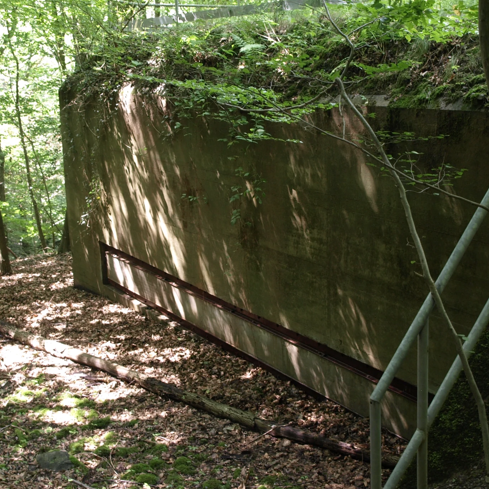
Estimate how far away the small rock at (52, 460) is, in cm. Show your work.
Endpoints: (37, 463), (70, 459)
Actual size ≈ 29.1 cm
Size in pixels = sqrt((70 - 37)^2 + (463 - 459)^2) = 33 px
Focal length ≈ 560 px
Depth = focal length * actual size / size in pixels = 560 * 29.1 / 33 = 493.8 cm
